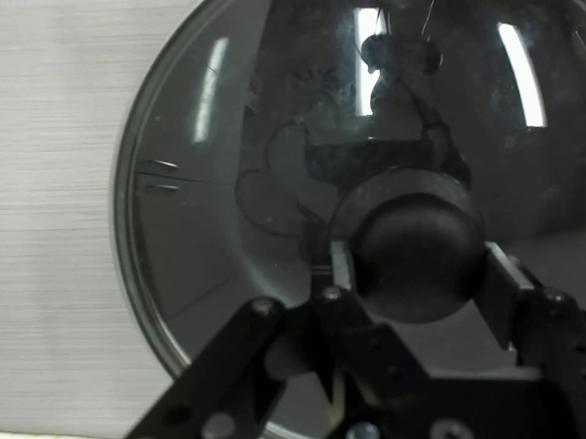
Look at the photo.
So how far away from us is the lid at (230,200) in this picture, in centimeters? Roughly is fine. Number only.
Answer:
21
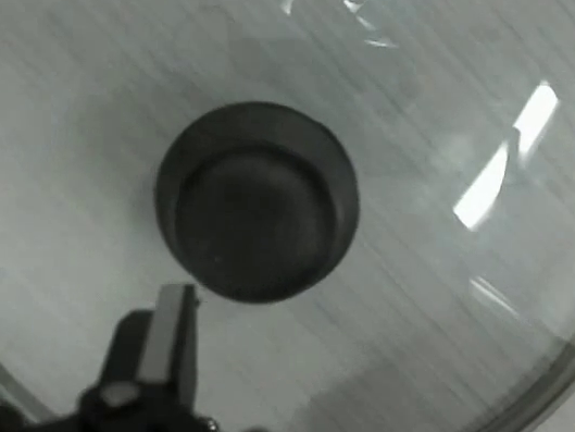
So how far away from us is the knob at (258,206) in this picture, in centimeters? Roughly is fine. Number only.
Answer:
22
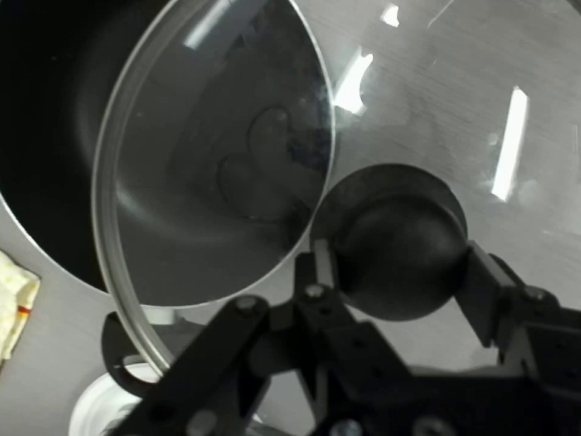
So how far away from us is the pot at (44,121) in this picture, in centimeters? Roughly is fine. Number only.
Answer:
37
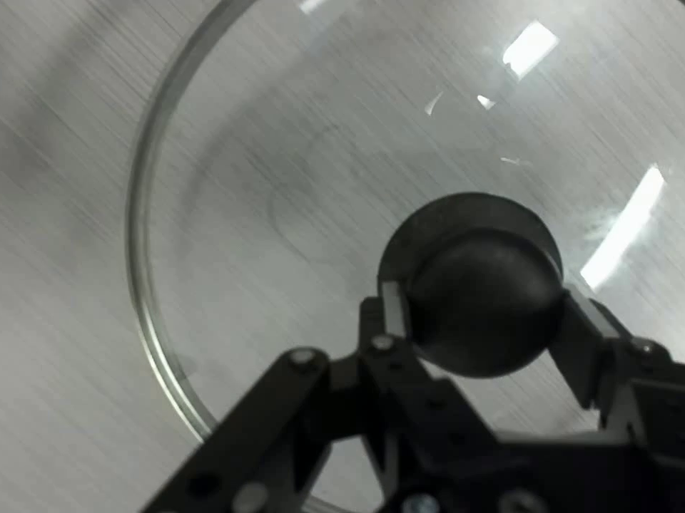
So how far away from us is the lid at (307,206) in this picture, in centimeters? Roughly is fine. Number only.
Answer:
29
